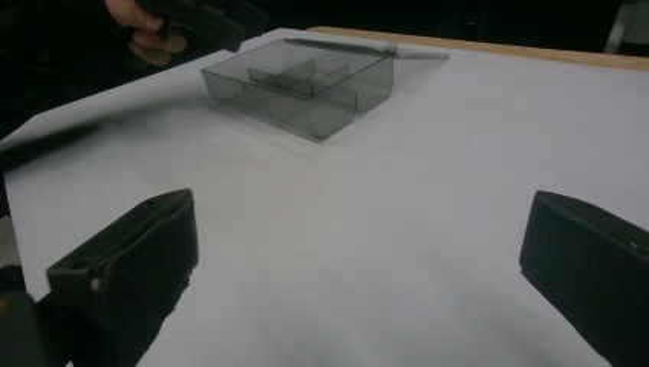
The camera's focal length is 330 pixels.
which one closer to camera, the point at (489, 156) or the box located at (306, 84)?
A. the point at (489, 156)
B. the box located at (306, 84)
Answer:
A
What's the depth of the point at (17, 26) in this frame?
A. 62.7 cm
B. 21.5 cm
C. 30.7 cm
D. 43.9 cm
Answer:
C
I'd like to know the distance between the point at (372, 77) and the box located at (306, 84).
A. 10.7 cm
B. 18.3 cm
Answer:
A
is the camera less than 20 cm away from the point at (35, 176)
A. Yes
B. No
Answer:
B
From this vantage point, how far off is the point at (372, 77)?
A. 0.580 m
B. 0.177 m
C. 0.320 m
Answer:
C
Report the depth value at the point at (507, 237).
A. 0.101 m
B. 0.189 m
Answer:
B
